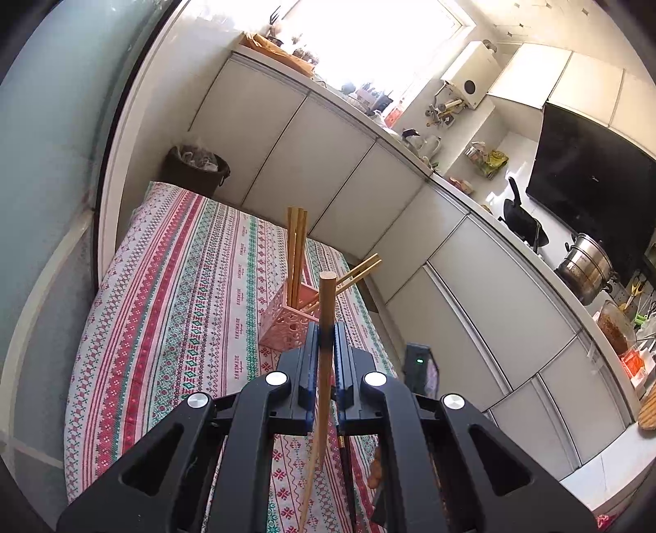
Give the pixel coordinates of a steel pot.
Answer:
[586,267]

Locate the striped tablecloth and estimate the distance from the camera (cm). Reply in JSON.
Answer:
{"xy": [185, 295], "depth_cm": 35.7}

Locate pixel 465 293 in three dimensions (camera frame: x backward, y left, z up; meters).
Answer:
(-0.912, -0.557, -0.101)

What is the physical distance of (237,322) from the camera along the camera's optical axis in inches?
15.24

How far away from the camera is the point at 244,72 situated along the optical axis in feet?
2.490

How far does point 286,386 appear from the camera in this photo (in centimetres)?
7.9

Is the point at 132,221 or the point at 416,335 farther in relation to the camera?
the point at 416,335

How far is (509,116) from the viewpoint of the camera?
1.173 m

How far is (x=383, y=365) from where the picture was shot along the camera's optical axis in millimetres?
517

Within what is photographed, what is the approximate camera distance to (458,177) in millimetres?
1547

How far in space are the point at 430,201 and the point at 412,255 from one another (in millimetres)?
308

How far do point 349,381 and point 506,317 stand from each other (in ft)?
3.012

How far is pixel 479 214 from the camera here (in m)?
0.932

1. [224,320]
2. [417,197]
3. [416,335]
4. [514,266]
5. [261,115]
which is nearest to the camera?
[224,320]

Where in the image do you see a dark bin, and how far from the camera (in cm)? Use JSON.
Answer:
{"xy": [194, 171], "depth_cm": 75.8}

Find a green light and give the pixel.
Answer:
[418,363]

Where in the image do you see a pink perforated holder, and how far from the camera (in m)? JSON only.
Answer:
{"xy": [287, 324], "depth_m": 0.362}

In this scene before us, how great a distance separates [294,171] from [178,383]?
1.046 meters

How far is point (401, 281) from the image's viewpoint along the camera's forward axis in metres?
1.244

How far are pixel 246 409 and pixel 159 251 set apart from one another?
418mm

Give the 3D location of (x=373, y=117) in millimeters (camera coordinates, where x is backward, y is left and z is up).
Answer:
(-1342, -279, 928)

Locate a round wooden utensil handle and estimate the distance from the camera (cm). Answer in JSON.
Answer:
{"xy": [327, 299], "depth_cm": 11.0}

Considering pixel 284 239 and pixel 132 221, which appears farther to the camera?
pixel 284 239
